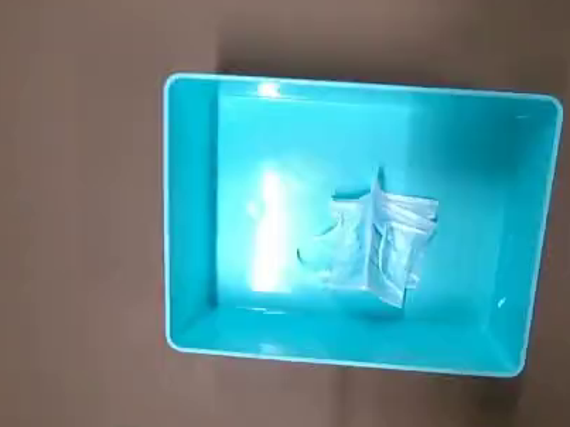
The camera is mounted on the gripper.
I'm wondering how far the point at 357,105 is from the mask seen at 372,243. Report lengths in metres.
0.139
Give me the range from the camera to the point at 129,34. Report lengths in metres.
0.572
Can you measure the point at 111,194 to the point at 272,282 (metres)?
0.191
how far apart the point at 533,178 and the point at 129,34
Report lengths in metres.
0.410
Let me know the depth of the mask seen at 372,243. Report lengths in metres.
0.559
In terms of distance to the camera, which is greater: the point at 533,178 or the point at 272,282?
point at 272,282
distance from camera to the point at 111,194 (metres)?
0.597
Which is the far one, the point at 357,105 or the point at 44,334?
point at 44,334
